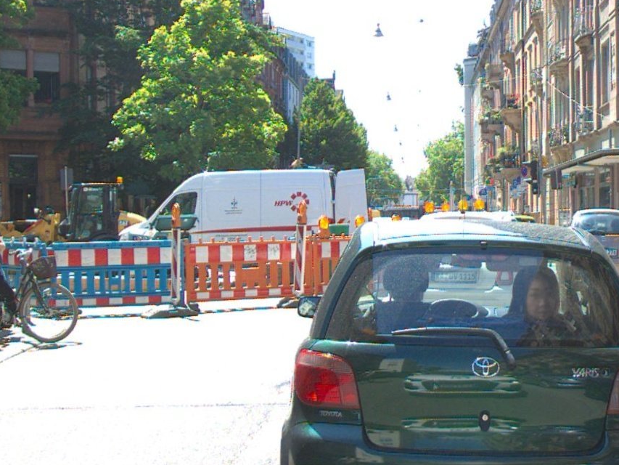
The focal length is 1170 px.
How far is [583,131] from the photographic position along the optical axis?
43652mm

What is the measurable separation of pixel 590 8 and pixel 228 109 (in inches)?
557

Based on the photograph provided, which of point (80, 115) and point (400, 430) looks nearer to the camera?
point (400, 430)

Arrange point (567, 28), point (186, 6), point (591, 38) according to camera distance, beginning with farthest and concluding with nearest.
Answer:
1. point (567, 28)
2. point (591, 38)
3. point (186, 6)

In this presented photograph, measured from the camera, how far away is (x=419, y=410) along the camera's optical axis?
4442 millimetres

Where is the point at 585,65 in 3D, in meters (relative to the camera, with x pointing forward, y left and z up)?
(45.15, -10.81, 6.24)

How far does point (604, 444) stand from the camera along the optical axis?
4.36 m

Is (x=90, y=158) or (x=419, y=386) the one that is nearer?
(x=419, y=386)

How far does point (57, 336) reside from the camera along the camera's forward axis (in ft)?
50.5

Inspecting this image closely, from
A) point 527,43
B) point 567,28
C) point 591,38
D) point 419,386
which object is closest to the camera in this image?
point 419,386

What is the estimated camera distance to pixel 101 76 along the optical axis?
167 ft

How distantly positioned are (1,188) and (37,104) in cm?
340

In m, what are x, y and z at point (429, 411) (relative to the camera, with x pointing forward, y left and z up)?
(4.45, -0.46, -0.65)

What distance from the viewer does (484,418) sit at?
14.3 feet

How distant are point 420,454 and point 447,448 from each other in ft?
0.34

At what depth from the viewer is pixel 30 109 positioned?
45.3m

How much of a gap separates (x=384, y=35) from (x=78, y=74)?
1263 centimetres

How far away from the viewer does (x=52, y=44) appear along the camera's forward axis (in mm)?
45750

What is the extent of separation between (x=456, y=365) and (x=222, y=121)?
121 ft

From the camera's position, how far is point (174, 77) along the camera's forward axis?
43926 mm

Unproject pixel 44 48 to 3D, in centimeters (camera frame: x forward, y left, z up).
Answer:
(4565, 993, 665)

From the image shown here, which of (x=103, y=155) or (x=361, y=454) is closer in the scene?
(x=361, y=454)

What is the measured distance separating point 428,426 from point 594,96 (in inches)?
1553
